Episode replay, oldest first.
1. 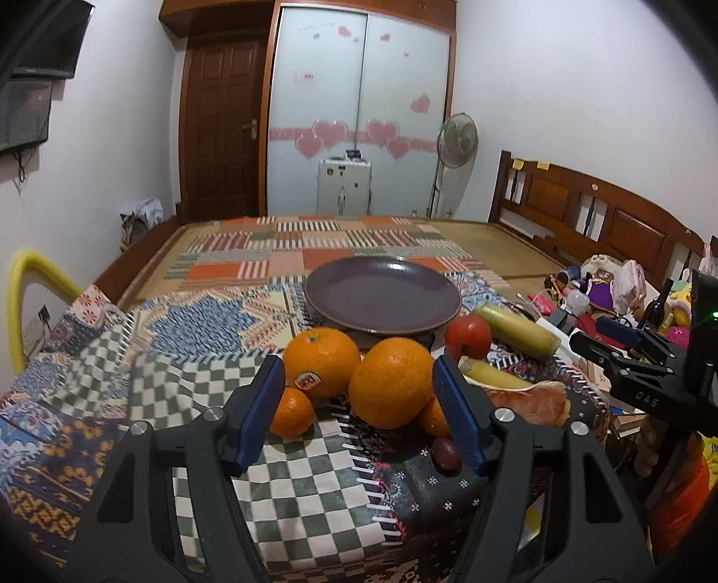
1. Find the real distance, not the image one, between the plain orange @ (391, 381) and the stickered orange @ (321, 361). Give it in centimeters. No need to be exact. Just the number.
6
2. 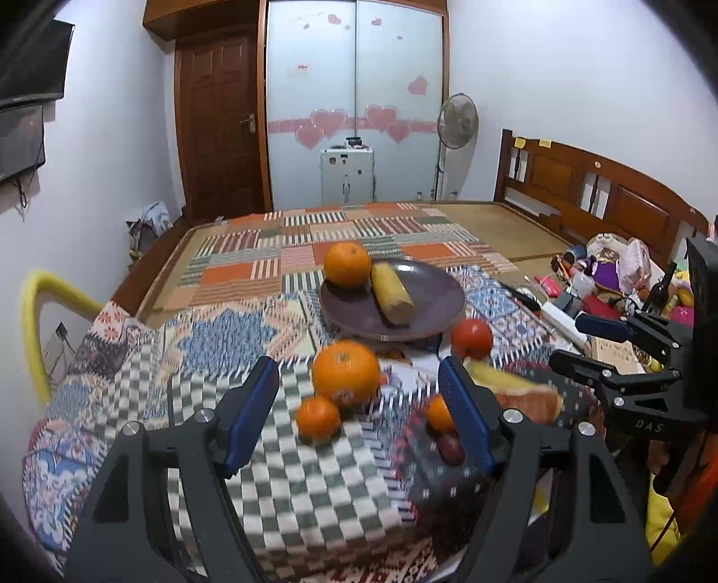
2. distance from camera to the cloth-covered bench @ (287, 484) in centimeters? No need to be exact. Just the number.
17
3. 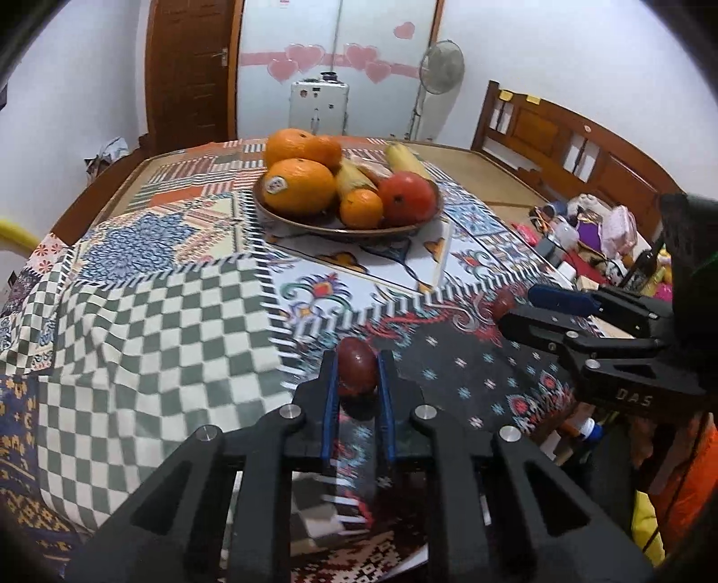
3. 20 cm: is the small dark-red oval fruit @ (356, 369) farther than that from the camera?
No.
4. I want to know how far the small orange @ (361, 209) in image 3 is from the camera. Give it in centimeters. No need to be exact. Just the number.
20
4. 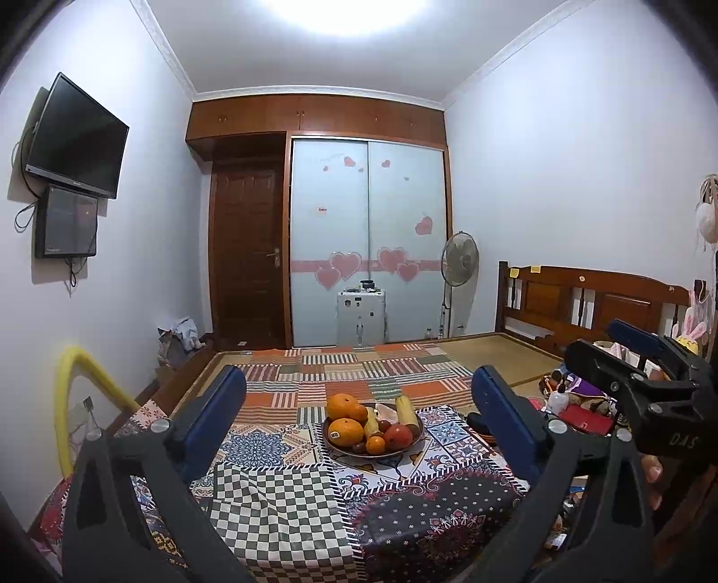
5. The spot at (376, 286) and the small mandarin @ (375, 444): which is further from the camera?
spot at (376, 286)
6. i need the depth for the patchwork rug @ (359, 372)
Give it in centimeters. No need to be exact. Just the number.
125
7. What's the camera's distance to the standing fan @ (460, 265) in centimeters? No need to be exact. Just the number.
202
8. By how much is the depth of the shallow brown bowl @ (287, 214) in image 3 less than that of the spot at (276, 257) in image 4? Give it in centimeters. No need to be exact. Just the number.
261
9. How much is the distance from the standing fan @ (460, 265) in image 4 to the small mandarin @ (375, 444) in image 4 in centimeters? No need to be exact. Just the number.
183
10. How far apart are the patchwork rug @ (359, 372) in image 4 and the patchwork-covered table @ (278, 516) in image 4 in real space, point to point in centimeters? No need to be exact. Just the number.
99
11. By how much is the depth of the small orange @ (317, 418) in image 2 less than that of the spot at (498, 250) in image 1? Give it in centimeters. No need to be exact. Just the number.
100
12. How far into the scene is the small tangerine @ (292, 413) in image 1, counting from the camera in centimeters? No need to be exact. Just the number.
17
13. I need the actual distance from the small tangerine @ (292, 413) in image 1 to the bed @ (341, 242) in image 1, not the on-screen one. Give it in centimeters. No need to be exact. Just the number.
93
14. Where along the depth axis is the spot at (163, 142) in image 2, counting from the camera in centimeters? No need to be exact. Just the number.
183
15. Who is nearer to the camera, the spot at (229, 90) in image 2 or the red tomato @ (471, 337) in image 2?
red tomato @ (471, 337) in image 2
